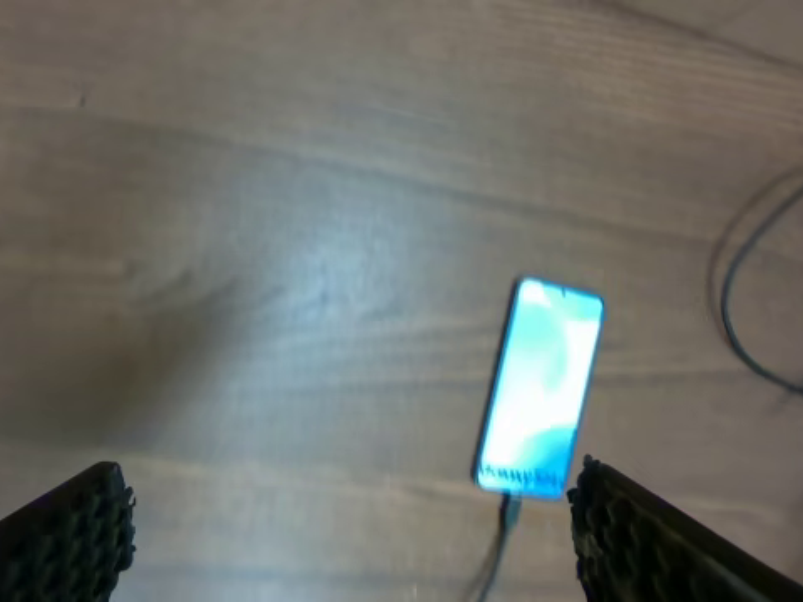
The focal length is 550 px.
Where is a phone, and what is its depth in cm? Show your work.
Pixel: (542, 388)
Edges: (514, 493), (562, 287)
Apparent span = √((562 − 514)² + (493 − 287)²) = 212 px
Actual span ≈ 15.8 cm
Distance = focal length × actual span ÷ apparent span = 550 × 15.8 ÷ 212 = 41.0 cm
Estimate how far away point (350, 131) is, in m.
0.370
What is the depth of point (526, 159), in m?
0.402
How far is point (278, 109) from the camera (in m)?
0.359
